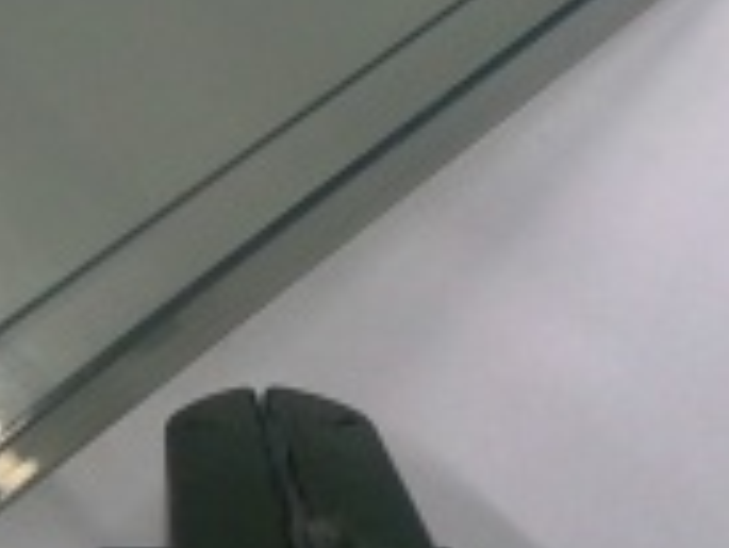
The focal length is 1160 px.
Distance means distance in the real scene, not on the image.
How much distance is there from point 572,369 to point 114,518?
0.05m

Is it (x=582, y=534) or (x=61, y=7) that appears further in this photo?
(x=61, y=7)

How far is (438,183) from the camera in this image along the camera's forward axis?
13.5 cm

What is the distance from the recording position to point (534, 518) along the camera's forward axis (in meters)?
0.12

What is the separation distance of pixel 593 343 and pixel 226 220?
41mm

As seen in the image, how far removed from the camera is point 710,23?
0.15m

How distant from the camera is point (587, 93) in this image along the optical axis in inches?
5.58

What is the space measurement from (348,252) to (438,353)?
15 mm

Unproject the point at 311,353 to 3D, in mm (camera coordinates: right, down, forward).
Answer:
(-6, 9, 124)

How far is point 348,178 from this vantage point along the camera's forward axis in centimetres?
12.3

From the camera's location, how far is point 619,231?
0.437 ft

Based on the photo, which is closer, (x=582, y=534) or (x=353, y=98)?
(x=582, y=534)

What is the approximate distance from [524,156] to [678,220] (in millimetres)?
18

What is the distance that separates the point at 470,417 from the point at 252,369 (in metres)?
0.02

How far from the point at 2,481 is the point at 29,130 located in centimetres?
4.3

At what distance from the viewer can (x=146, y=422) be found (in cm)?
11.9

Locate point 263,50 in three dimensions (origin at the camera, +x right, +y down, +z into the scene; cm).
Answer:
(-1.2, -2.6, 14.1)

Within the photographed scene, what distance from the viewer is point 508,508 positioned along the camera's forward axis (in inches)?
4.62

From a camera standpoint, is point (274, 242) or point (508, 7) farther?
point (508, 7)

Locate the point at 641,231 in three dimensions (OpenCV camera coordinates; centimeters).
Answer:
(2.9, -0.4, 13.3)

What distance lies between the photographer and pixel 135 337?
118 mm
